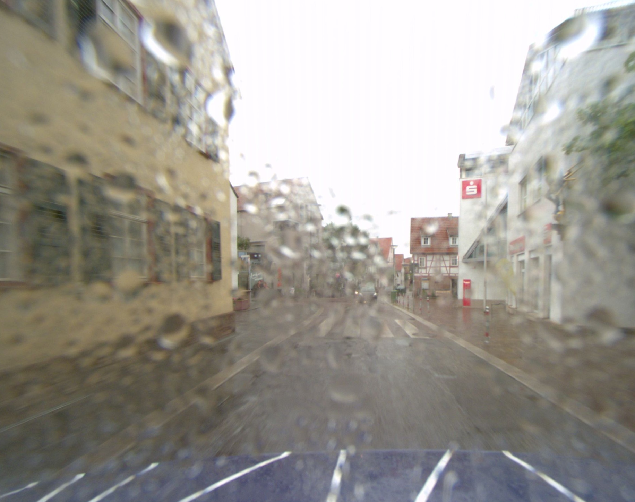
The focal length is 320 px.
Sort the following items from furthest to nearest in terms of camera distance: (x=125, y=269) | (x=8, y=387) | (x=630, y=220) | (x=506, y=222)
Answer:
1. (x=506, y=222)
2. (x=630, y=220)
3. (x=125, y=269)
4. (x=8, y=387)

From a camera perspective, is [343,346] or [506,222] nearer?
[343,346]

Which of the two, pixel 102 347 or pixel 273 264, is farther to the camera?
pixel 273 264

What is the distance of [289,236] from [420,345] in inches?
1338

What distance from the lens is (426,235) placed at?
3914cm

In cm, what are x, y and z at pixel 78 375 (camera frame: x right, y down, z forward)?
(-320, 169, 436)

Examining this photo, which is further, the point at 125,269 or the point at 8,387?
the point at 125,269

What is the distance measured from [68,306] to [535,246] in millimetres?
14312

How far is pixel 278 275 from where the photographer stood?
4059 centimetres

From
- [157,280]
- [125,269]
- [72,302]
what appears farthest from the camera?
[157,280]

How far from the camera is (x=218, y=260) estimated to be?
8612 mm

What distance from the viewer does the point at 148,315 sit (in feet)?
19.3

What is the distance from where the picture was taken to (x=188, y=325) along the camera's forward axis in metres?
7.07

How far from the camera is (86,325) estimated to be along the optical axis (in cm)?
464

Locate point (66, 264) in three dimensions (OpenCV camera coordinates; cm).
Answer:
(-328, 21, 447)

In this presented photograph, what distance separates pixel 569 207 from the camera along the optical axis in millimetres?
9205

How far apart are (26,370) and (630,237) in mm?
13481

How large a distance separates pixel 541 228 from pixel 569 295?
3.45 metres

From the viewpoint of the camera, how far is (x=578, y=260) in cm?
898

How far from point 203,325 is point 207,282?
42.9 inches

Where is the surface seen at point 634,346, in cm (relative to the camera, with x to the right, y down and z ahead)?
(927, 275, 818)

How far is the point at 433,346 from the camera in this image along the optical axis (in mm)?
7536

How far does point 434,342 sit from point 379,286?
2813 inches
